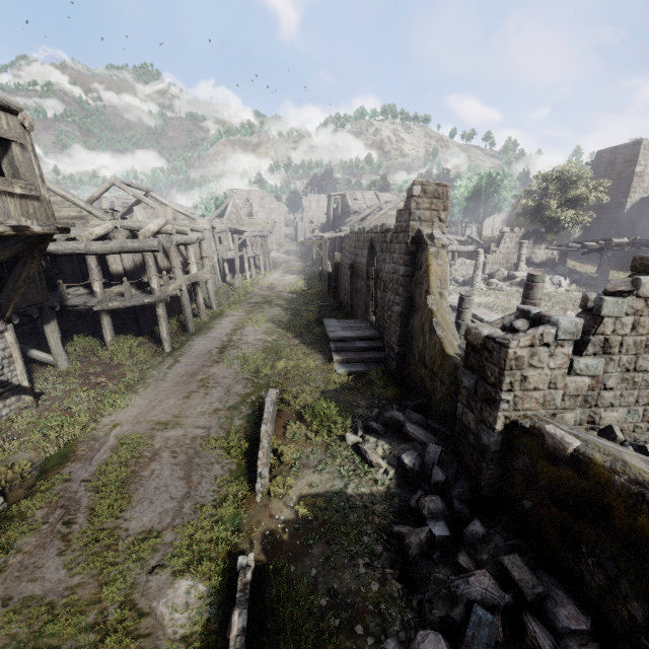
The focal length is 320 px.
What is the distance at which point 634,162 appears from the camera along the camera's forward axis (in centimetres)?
2734

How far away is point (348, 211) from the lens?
46250mm

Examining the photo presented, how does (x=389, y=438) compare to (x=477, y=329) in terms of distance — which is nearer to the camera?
(x=477, y=329)

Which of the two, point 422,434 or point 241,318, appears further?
point 241,318

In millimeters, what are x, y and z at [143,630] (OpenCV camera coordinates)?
(-2728, 4608, 4891)

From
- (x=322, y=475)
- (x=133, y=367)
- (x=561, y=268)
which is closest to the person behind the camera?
(x=322, y=475)

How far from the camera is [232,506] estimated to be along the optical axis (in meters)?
6.96

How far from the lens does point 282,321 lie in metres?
18.8

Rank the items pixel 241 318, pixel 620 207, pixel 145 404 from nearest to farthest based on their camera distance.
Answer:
1. pixel 145 404
2. pixel 241 318
3. pixel 620 207

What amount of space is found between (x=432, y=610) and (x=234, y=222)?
40.4m

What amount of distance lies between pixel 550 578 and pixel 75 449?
420 inches

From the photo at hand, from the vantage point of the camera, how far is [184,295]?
647 inches

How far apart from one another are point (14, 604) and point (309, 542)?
481cm

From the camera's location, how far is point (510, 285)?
23094 mm

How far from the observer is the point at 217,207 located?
60.6 m

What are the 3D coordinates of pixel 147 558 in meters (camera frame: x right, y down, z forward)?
(-3.19, 4.21, 5.85)

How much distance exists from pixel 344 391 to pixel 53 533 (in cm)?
814

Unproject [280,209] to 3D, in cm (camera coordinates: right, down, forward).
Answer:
(-1060, -2767, 7800)

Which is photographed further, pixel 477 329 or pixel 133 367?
pixel 133 367

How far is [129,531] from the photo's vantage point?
633cm

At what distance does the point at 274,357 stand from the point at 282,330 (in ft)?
11.9

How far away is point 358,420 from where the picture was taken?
9570mm

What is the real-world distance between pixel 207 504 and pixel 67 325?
1472 cm
